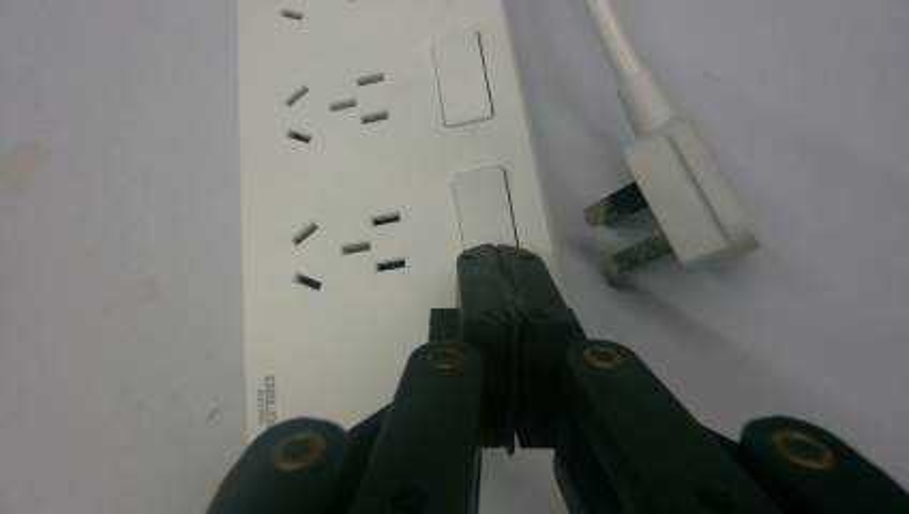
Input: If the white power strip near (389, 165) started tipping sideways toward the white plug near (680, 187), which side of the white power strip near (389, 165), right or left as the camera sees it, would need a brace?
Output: Right.
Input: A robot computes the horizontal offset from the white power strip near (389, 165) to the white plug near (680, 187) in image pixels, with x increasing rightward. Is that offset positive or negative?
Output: Positive.
